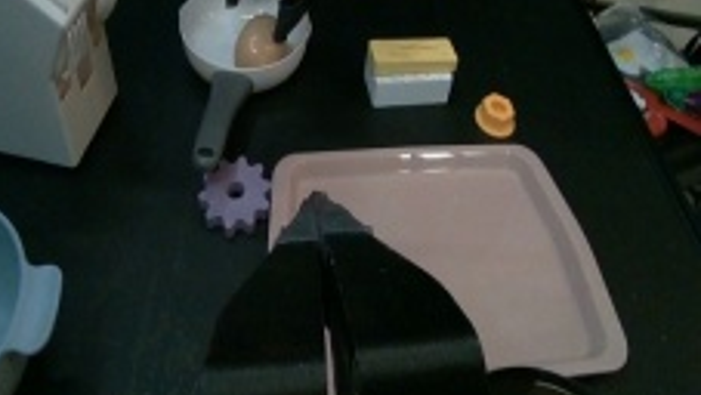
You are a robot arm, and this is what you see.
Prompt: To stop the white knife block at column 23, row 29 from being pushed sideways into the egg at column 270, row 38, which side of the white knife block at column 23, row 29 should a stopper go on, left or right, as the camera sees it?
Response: right

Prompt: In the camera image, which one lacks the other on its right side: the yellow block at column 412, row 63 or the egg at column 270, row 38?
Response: the yellow block

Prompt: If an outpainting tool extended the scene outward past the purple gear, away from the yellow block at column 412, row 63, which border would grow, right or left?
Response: left

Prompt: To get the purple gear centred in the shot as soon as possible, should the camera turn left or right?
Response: left

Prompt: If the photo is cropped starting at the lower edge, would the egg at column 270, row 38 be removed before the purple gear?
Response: no

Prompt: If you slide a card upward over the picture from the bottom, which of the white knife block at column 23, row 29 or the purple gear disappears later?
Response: the white knife block

